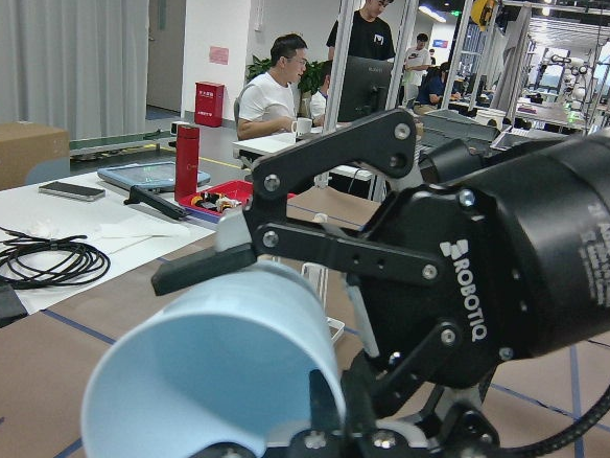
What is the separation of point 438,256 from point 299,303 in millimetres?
55

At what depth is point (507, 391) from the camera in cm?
67.8

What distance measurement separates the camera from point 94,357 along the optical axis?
24.63 inches

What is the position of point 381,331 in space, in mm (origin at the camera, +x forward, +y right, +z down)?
(183, 29, 39)

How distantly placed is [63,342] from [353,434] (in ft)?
2.04

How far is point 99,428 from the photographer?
147 millimetres

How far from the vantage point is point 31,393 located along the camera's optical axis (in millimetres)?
550

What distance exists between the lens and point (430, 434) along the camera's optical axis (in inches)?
7.88

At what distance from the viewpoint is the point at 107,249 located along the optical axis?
42.55 inches

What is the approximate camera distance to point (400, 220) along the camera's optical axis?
0.582 ft

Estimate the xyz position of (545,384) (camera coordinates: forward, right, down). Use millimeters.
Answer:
(706, 351, 226)

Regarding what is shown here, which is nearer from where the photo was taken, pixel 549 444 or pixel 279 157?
pixel 279 157

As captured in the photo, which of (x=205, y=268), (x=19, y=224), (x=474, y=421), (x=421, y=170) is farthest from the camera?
(x=19, y=224)

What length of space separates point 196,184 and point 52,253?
0.50 m

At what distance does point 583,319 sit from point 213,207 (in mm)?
1221

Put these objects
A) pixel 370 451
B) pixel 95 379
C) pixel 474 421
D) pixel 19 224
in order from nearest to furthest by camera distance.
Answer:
pixel 370 451 < pixel 95 379 < pixel 474 421 < pixel 19 224

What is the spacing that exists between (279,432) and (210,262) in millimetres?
64

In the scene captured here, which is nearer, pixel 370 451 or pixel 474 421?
pixel 370 451

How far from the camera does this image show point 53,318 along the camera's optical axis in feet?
2.26

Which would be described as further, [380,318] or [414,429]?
[380,318]

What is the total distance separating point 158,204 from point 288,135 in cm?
132.2

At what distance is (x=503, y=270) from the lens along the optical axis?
0.571 ft

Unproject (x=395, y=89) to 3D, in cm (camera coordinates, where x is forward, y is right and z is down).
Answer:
(188.1, 35.1, -54.3)
